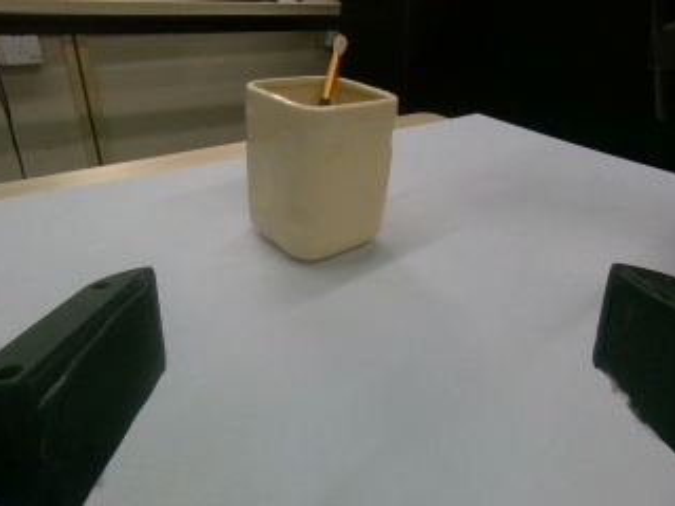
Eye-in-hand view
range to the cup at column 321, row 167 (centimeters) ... 27.5
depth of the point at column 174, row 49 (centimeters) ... 141.0
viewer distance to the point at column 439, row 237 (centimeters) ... 36.5
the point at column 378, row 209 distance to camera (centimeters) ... 32.8
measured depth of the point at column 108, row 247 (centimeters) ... 31.5
